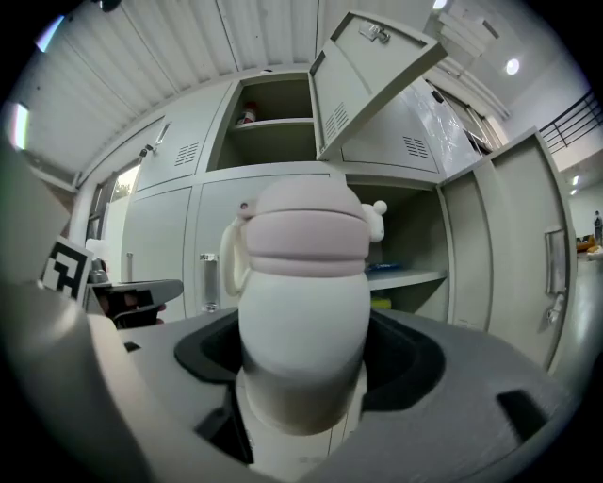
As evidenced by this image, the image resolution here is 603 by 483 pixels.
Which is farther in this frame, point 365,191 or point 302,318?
point 365,191

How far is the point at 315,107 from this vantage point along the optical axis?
0.279 m

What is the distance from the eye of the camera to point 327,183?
7.4 centimetres

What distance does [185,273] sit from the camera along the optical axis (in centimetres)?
22.8

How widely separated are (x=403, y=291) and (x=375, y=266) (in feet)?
0.503

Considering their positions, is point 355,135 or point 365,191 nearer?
point 355,135

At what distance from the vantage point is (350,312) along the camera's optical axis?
0.225 feet

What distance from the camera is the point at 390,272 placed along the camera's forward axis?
0.406 metres

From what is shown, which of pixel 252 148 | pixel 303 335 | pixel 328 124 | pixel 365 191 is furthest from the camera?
pixel 252 148

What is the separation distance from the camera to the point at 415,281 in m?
0.274

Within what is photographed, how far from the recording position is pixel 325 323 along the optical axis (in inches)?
2.50

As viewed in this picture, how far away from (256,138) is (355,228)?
1.549 ft

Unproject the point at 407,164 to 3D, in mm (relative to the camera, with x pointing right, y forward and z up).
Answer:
(237, 259, 164)

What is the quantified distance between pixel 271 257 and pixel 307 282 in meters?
0.022

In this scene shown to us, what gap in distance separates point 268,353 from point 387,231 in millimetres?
652

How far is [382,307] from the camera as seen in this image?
0.483 metres

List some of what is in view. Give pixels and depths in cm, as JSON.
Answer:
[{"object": "locker shelf", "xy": [419, 277], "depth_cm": 27.6}]

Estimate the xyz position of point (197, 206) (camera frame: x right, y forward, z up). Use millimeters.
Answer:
(-215, 248, 63)
